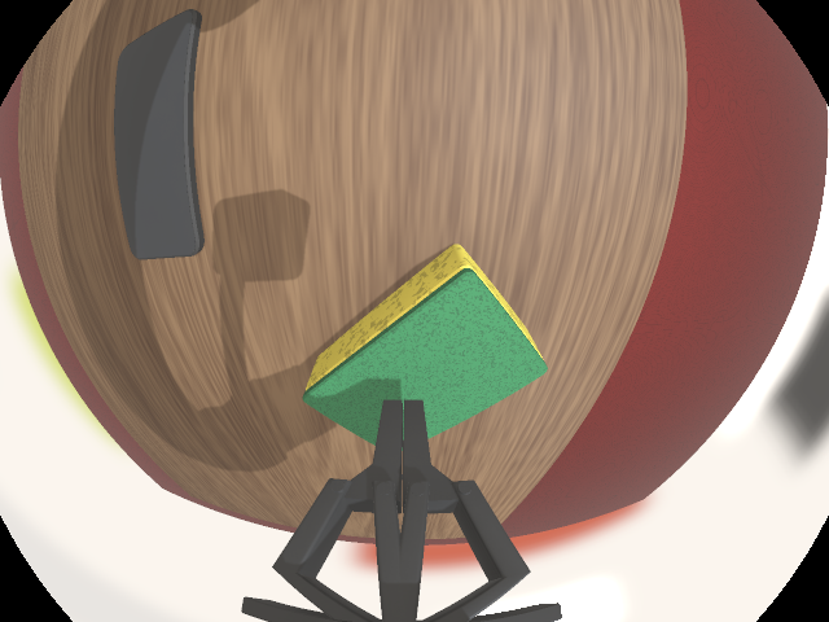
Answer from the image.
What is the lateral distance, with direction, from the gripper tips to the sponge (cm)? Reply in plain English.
Relative to the jaws, the side-to-side position of the sponge is 1.1 cm to the right.
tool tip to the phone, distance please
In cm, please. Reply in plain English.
The distance from the fingertips to the phone is 19.1 cm.
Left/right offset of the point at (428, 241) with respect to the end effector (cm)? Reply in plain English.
The lateral move that lines the hand up with the point at (428, 241) is 1.2 cm to the right.
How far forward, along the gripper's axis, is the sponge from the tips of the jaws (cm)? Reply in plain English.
Only counting the approach direction, the sponge is forward of the fingertip plane by 2.0 cm.
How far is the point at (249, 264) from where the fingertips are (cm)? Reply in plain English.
Right now, the point at (249, 264) is 11.5 cm from the gripper tips.
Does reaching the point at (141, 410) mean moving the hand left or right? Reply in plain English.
The side of the gripper that the point at (141, 410) is on is the left.
